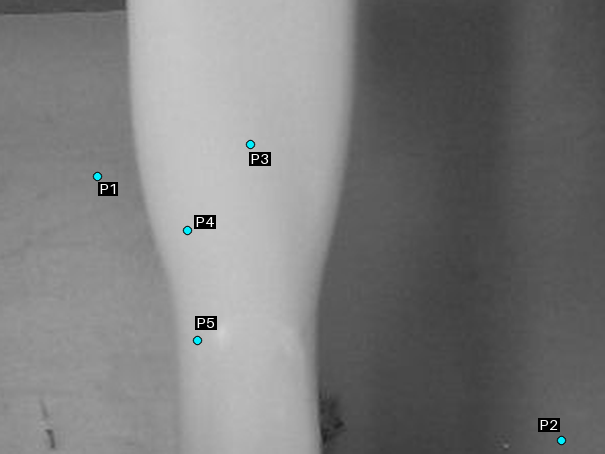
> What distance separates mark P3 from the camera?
14.3 cm.
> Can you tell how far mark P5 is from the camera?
14.4 cm.
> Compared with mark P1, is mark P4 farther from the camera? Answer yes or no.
No.
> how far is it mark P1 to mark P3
28.5 cm.
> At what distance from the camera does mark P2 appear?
42.6 cm.
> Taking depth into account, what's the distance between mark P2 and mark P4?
32.4 cm.
